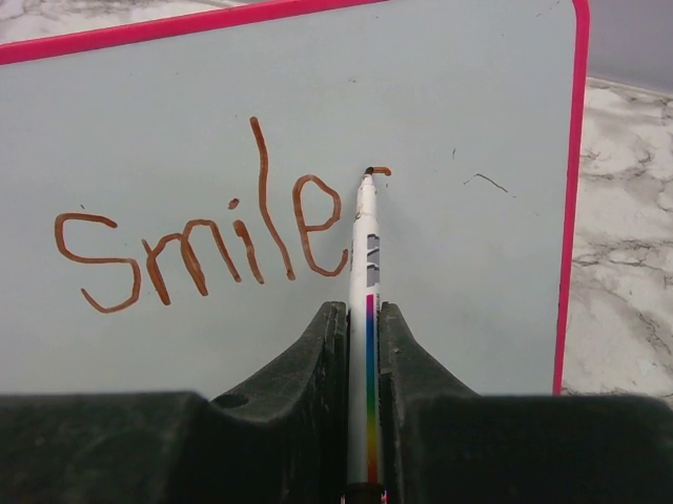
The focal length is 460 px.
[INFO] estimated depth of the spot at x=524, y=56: 18 cm
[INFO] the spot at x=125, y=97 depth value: 17 cm
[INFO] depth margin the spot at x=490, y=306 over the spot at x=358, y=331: 10 cm
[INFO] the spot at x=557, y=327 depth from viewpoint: 24 cm
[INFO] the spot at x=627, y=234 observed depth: 41 cm
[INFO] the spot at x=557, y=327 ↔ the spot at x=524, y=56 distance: 15 cm
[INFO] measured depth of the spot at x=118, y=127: 18 cm
